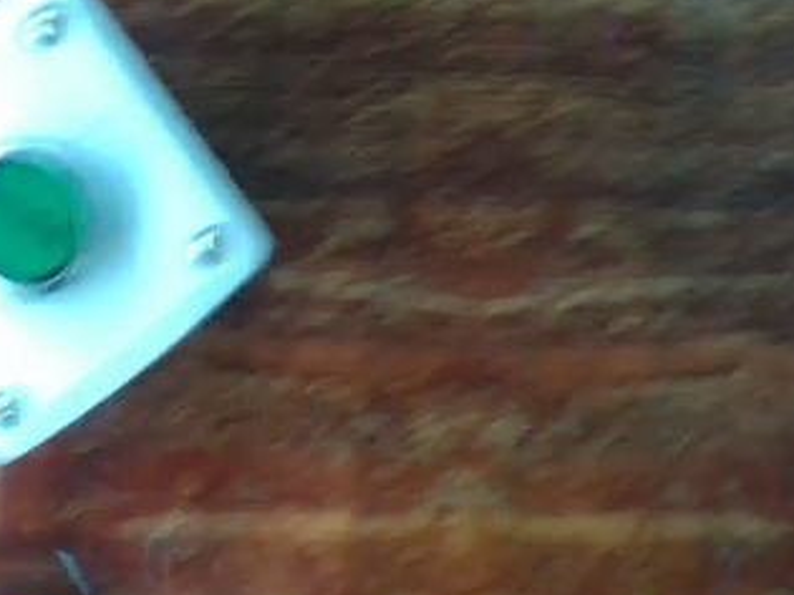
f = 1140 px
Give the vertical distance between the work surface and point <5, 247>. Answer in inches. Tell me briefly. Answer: Its height is 3.4 inches.
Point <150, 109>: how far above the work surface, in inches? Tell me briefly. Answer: Its height is 2.9 inches.
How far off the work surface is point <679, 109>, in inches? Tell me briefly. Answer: It's 0.0 inches up.
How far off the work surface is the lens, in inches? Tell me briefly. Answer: It's 11.9 inches up.
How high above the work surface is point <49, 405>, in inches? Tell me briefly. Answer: Its height is 2.9 inches.
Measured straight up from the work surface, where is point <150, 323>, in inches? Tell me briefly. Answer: It's 2.9 inches up.
